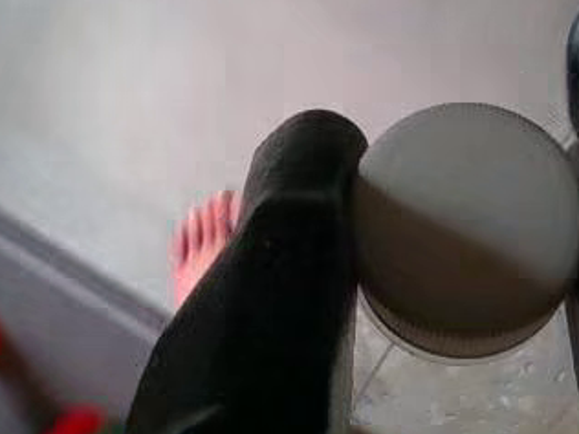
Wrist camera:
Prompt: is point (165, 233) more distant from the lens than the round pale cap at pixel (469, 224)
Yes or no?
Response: yes

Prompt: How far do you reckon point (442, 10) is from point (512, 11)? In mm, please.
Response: 56 millimetres

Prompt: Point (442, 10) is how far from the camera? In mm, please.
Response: 577 millimetres

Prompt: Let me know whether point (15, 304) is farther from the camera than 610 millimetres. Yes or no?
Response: yes

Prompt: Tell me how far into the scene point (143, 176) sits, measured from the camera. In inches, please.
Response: 28.2 inches

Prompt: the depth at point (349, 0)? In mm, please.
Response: 600 millimetres

